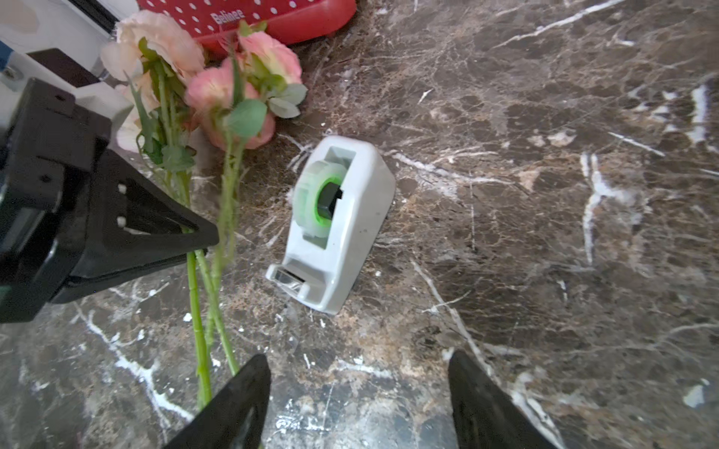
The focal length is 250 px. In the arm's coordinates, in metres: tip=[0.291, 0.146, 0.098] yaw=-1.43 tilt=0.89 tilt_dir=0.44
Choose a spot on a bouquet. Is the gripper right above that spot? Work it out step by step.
Bouquet: at (230, 98)
Spot straight below the gripper: (403, 350)
Offset right in the picture ~ -0.127 m
Offset up in the picture ~ 0.188 m
Picture right, in the arm's axes = (cos(yaw), sin(yaw)) = (cos(-1.43), sin(-1.43)) = (0.140, -0.990)
Picture up, in the arm's axes = (-sin(yaw), cos(yaw)) = (0.990, 0.140)
Move = offset right * picture right + offset up * picture up = -0.127 * (0.140, -0.990) + 0.188 * (0.990, 0.140) = (0.168, 0.152) m
New position = tip + move = (0.291, 0.146) + (0.168, 0.152) = (0.459, 0.298) m
Distance to move = sqrt(0.168**2 + 0.152**2) = 0.227 m
Lined up (within 0.02 m)? 0.227 >= 0.02, so no
